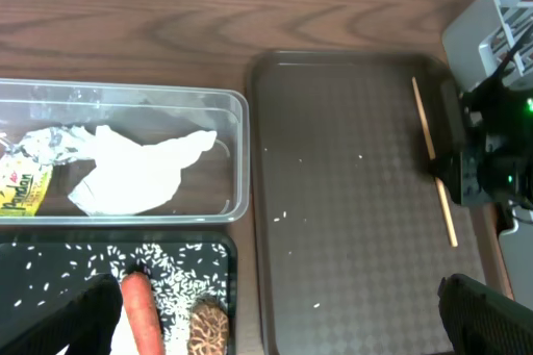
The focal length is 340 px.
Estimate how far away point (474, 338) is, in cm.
8.2
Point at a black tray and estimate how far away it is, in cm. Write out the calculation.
Pixel: (357, 256)
Edges: (255, 210), (437, 198)
Size in pixels = sqrt((437 - 255)^2 + (210 - 198)^2) = 182 px
True size ≈ 23.9 cm
Distance = focal length * true size / size in pixels = 340 * 23.9 / 182 = 44.6 cm
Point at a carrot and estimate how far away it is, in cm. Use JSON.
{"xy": [135, 286], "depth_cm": 33.9}
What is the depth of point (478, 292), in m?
0.081
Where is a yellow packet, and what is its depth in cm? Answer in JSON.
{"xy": [10, 198], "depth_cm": 32.5}
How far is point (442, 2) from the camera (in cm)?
54.2
